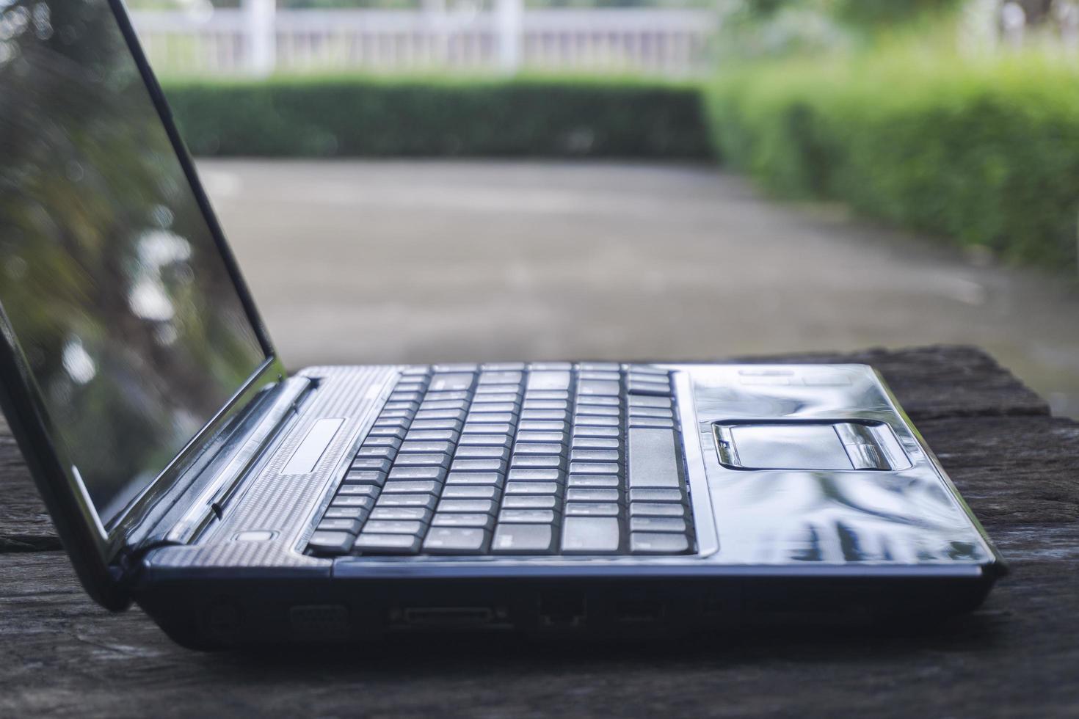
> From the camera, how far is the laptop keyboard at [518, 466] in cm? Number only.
54.9
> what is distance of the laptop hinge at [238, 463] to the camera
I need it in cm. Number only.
57.4
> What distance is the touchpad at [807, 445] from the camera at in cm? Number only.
57.8
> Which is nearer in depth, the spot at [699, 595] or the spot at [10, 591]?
spot at [699, 595]
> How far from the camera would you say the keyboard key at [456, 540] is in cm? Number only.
48.6
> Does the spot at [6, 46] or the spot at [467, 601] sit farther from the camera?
spot at [6, 46]
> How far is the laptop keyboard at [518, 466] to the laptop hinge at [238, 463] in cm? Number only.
9.9
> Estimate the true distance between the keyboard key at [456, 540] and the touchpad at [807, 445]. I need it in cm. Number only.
15.0
